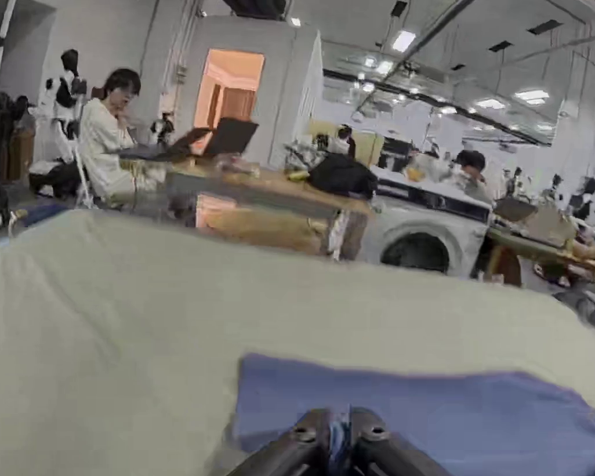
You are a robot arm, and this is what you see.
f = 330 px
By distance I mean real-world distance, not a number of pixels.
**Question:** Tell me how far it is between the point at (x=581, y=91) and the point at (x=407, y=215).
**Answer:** The point at (x=581, y=91) and the point at (x=407, y=215) sit about 668 cm from each other.

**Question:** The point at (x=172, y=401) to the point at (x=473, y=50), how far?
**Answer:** The point at (x=172, y=401) and the point at (x=473, y=50) are 1000 cm apart.

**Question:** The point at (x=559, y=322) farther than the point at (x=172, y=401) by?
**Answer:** The depth of the point at (x=559, y=322) exceeds that of the point at (x=172, y=401) by 51 cm.

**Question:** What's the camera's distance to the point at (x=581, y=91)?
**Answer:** Measured from the camera, the point at (x=581, y=91) is 455 cm away.

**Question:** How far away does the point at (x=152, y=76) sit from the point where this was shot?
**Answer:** The point at (x=152, y=76) lies at roughly 515 cm from the camera.

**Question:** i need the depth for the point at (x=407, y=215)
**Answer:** The distance from the camera to the point at (x=407, y=215) is 141 cm.

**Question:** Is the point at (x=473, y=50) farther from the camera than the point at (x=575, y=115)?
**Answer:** yes

